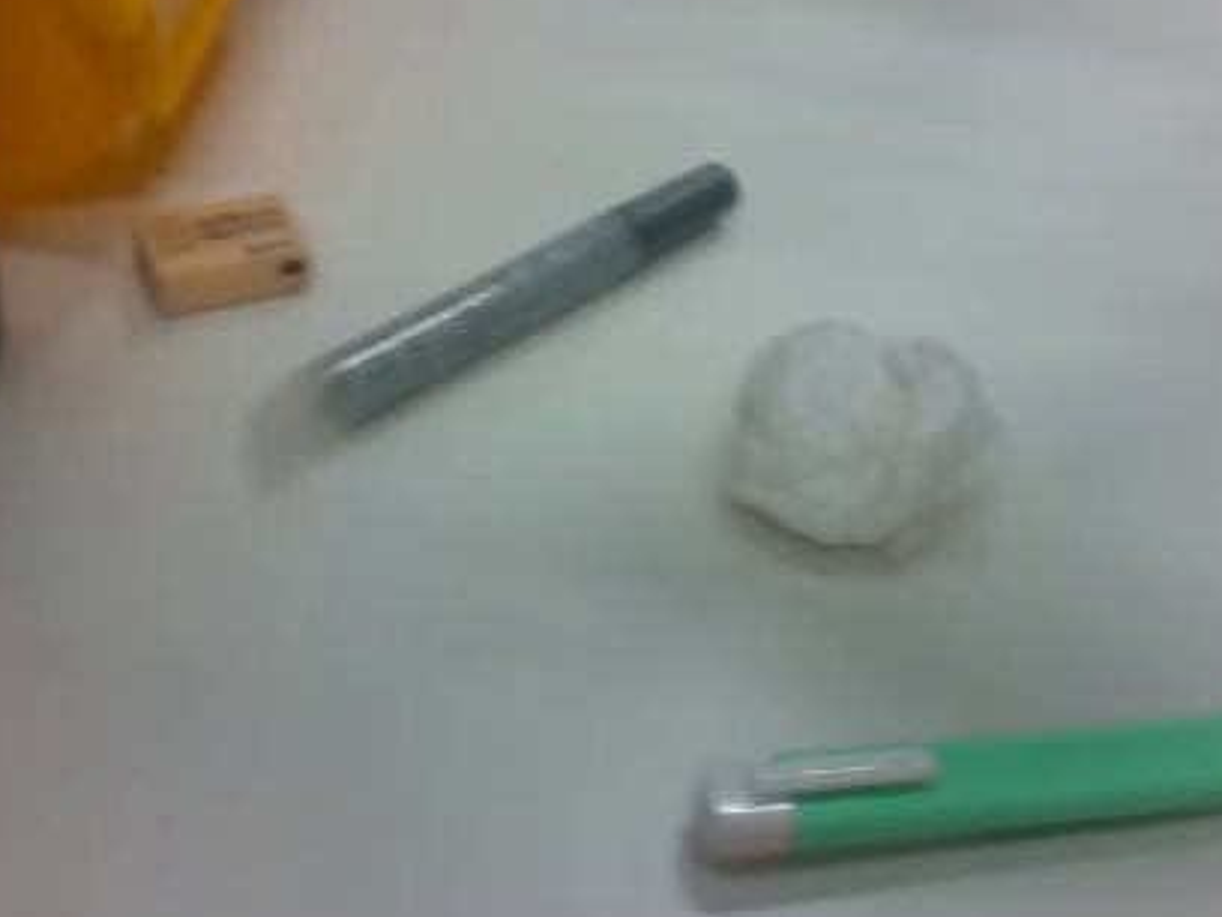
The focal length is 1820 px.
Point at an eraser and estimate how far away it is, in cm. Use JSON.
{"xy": [226, 256], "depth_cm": 36.6}
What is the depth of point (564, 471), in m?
0.34
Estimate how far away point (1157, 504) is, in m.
0.35
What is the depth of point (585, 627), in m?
0.32
